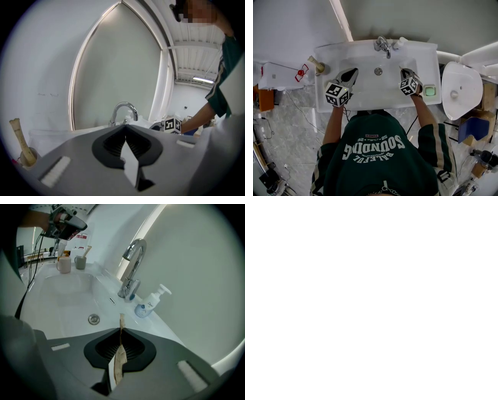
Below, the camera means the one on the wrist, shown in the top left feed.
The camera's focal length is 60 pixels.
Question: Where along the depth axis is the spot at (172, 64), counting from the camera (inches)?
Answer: Looks like 67.9 in.

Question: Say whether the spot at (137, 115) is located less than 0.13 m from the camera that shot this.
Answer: no

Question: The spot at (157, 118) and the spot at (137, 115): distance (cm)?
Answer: Straight line: 149.3 cm.

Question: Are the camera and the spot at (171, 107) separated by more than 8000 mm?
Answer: no

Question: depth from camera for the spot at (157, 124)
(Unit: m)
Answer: Maybe 0.302 m.

